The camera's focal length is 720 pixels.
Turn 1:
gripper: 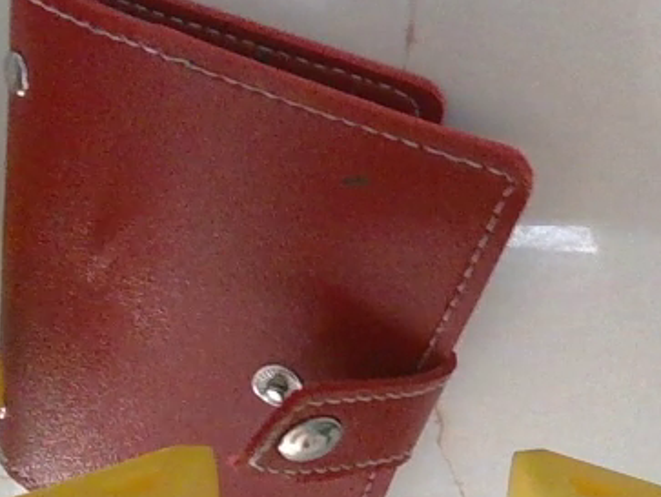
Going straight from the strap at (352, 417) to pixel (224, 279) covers 2.9 cm.
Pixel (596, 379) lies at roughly 13.4 cm from the camera.
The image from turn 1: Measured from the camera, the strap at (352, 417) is 11.1 cm away.
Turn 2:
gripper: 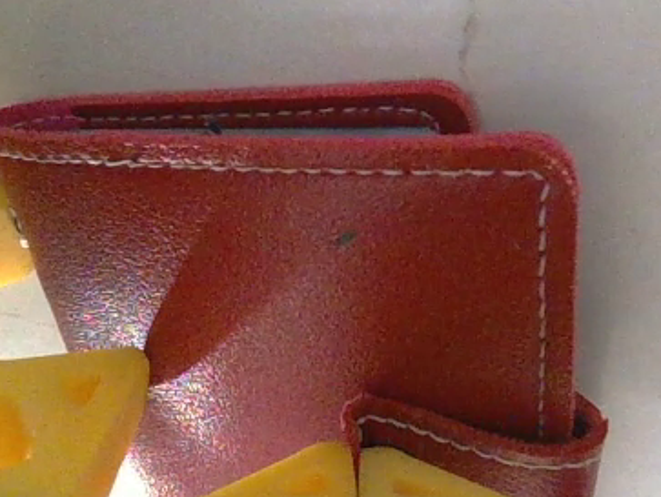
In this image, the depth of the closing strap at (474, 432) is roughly 9.2 cm.
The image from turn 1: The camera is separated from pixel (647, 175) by 11.3 cm.
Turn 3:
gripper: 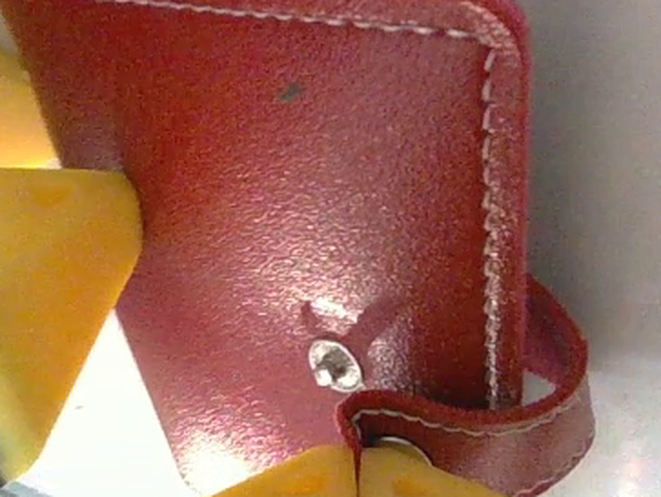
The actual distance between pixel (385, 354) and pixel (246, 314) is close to 2.2 cm.
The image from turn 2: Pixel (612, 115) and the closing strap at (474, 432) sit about 4.3 cm from each other.
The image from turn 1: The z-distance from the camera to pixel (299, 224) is 10.7 cm.
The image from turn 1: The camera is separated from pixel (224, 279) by 11.4 cm.
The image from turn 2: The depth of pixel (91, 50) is 10.0 cm.
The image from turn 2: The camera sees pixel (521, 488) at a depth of 9.1 cm.
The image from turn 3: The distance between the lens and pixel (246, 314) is 10.2 cm.
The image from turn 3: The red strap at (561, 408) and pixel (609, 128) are 3.3 cm apart.
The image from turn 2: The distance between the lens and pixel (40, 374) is 9.0 cm.
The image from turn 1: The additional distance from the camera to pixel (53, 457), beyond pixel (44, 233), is 2.4 cm.
